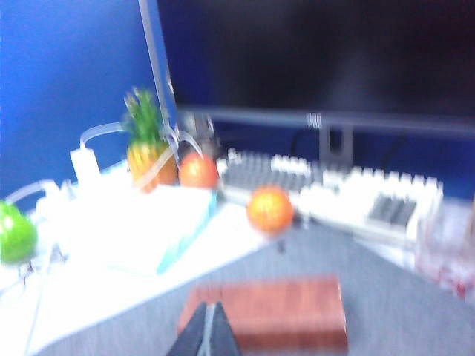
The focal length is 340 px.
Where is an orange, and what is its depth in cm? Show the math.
Location: (269, 207)
Endpoints: (248, 218), (290, 201)
Apparent size = √((290 - 248)² + (218 - 201)²) = 45 px
True size ≈ 7.1 cm
Distance from the camera = focal length · true size / apparent size = 340 · 7.1 / 45 = 53.6 cm
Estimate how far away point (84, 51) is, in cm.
74.6
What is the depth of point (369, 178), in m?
0.589
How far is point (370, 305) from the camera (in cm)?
34.7
